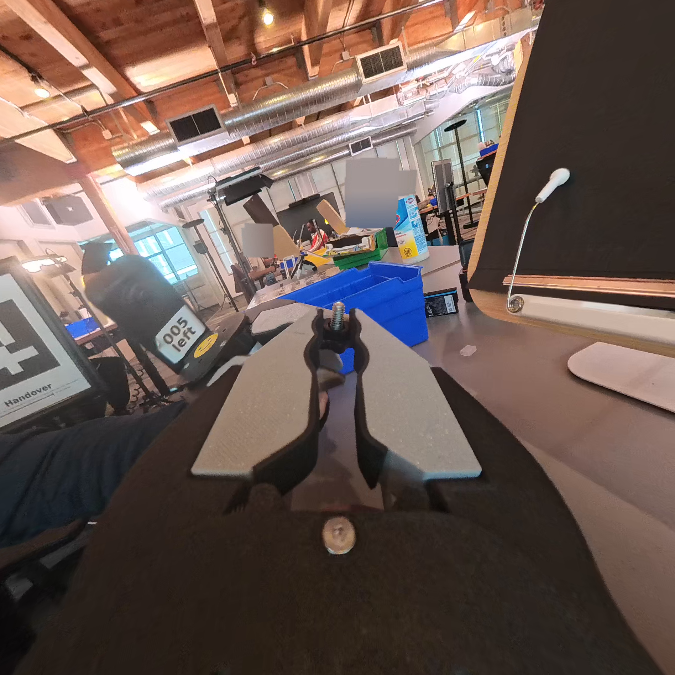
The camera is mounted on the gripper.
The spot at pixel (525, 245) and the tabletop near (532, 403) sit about 126 millimetres from each other.
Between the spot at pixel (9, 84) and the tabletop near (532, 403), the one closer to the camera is the tabletop near (532, 403).
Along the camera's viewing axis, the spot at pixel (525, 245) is 214 millimetres out.
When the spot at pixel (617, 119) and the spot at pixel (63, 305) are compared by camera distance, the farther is the spot at pixel (63, 305).
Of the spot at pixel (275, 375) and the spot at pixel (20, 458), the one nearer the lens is the spot at pixel (275, 375).
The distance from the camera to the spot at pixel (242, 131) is 4079 millimetres.
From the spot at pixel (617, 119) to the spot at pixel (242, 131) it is 5041 millimetres.
